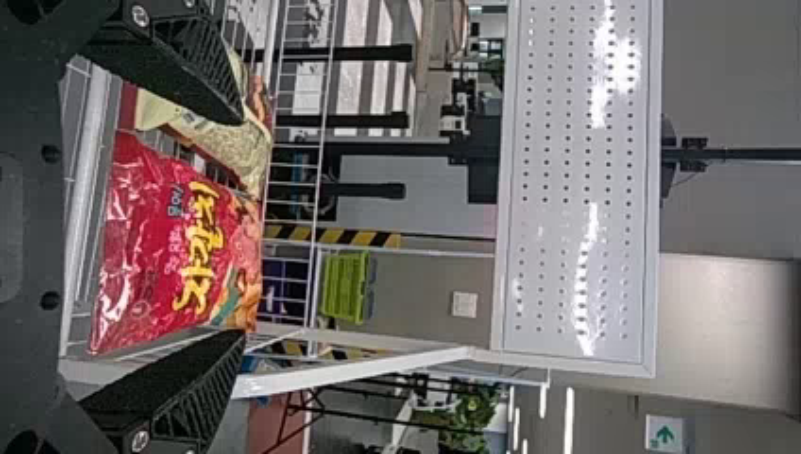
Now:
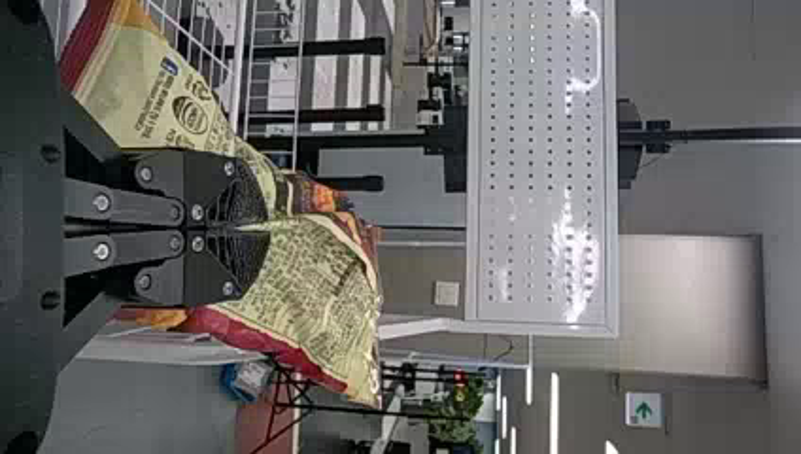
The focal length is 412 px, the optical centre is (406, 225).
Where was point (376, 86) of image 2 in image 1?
[401, 92]
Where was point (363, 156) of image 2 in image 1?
[386, 163]
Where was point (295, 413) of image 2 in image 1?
[307, 416]
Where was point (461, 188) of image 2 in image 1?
[485, 199]
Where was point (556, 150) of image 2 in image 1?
[594, 162]
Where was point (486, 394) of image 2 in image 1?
[499, 404]
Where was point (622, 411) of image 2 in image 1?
[641, 434]
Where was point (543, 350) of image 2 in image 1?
hidden
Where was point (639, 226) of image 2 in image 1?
[669, 245]
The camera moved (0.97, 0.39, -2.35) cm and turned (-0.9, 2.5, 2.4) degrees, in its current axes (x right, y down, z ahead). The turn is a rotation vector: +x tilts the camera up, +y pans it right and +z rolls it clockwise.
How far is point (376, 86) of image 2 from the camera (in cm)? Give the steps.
In image 1: (401, 92)
Lens distortion: small
Corrected for the turn = (401, 92) rotated by (0.9, -2.5, -2.4) degrees = (377, 85)
Disparity in x = 377 - 376 = 1 px, too small to triangulate
Estimated depth ~ 551.3 cm
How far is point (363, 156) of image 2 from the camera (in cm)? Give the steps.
In image 1: (386, 163)
Lens distortion: small
Corrected for the turn = (386, 163) rotated by (0.9, -2.5, -2.4) degrees = (365, 157)
Disparity in x = 365 - 363 = 2 px, too small to triangulate
Estimated depth ~ 233.6 cm
